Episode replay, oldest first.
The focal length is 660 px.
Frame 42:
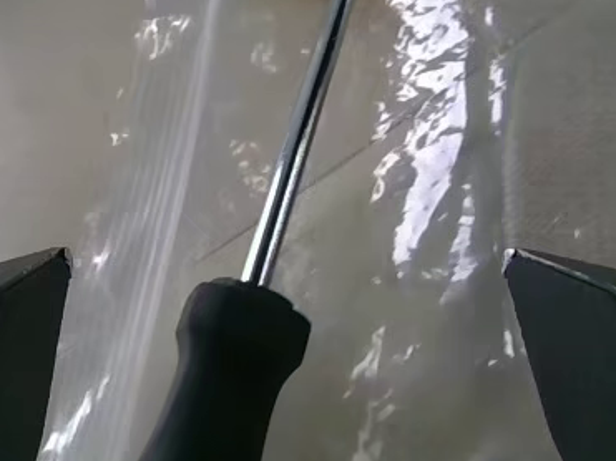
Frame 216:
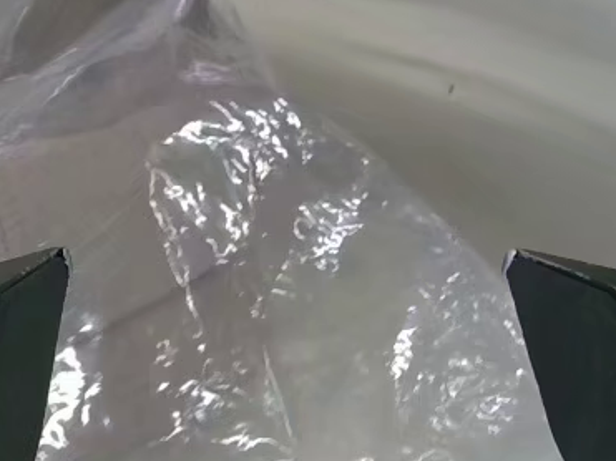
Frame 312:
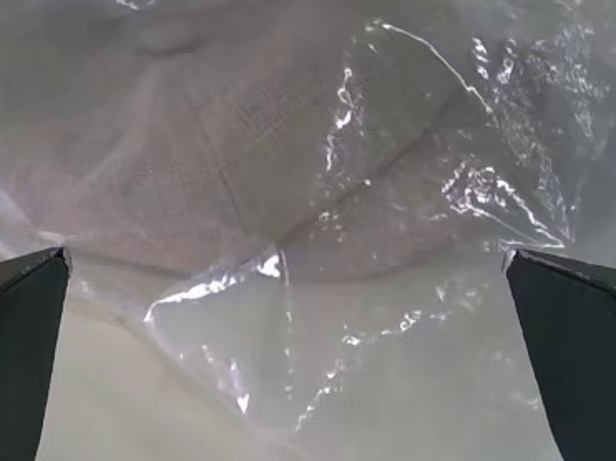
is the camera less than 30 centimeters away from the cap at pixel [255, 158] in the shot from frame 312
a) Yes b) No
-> a
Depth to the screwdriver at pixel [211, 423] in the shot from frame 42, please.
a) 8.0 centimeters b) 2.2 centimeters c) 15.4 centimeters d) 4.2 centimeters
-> a
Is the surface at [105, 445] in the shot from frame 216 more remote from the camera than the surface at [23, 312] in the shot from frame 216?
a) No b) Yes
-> b
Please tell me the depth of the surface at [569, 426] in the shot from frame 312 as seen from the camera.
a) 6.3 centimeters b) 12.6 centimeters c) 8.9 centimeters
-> c
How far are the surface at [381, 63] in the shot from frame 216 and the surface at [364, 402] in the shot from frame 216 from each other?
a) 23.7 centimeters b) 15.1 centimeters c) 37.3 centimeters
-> b
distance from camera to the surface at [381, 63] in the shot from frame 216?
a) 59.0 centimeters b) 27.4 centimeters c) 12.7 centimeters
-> b
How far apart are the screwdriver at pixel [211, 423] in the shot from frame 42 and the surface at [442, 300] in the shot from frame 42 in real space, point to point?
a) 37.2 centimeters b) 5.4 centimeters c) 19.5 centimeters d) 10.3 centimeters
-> b
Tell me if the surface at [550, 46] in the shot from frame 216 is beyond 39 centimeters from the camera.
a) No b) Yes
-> a
